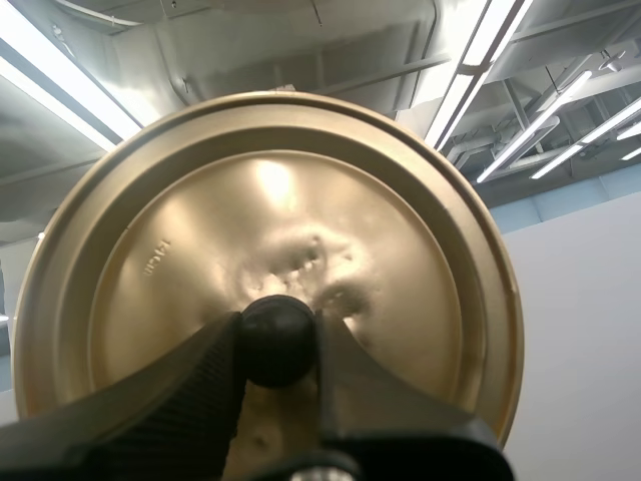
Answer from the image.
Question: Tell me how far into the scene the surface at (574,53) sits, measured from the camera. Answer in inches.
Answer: 107.8 inches

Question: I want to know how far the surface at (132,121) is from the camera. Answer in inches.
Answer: 78.6 inches

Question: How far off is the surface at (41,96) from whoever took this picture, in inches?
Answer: 63.4 inches

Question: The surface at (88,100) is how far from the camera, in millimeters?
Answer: 1732 millimeters

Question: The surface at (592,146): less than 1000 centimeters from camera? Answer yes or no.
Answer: yes

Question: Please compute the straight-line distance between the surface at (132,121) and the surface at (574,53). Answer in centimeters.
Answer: 294.5 centimeters

